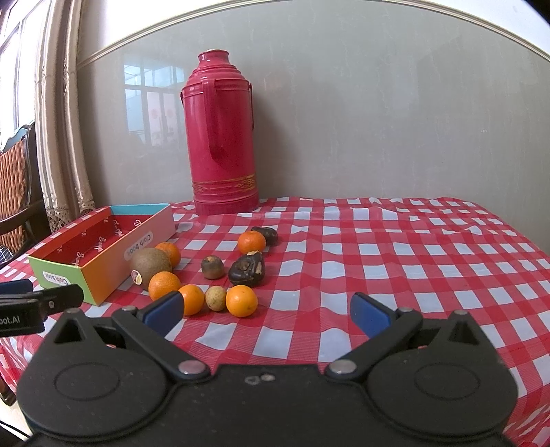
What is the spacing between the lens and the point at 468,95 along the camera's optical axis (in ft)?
1.44

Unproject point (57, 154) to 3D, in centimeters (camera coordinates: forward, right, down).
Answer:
(59.8, -69.0, -25.7)

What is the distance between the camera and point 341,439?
0.112 ft

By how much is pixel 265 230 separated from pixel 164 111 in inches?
19.53

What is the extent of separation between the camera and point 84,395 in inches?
1.44

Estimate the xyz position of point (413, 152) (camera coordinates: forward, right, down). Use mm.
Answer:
(540, 359, -200)

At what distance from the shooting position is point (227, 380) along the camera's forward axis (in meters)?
0.05

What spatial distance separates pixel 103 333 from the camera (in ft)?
0.24

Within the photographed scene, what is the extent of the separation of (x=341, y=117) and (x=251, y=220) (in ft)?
1.08

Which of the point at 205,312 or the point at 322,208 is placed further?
the point at 322,208

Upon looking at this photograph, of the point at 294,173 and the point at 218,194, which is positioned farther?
the point at 294,173

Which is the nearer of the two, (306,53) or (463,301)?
(463,301)

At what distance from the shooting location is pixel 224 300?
256 millimetres

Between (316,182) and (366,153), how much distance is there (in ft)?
0.48

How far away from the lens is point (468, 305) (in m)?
0.21

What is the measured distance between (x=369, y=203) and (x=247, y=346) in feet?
1.49

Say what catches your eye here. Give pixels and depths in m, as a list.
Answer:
- red-and-white checked desk [395,248]: 0.354 m
- larger dark fruit [248,269]: 0.295 m

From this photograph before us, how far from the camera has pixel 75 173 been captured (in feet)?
2.17
